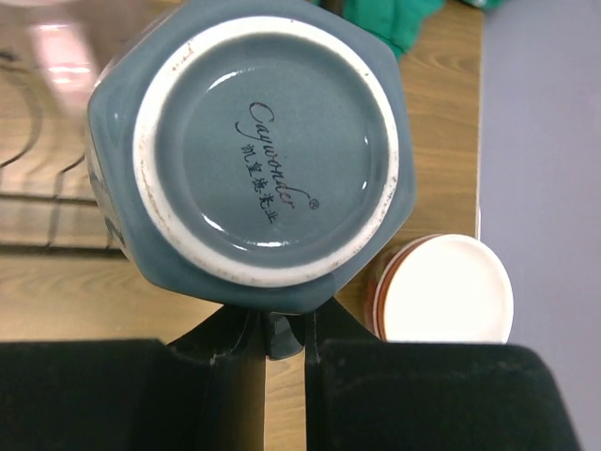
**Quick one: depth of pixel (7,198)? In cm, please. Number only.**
25.4

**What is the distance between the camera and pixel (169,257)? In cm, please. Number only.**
7.4

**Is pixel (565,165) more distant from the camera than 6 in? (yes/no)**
Yes.

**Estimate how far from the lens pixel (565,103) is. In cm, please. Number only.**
34.1

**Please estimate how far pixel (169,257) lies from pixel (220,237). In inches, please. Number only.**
0.4

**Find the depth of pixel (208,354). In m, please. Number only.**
0.068

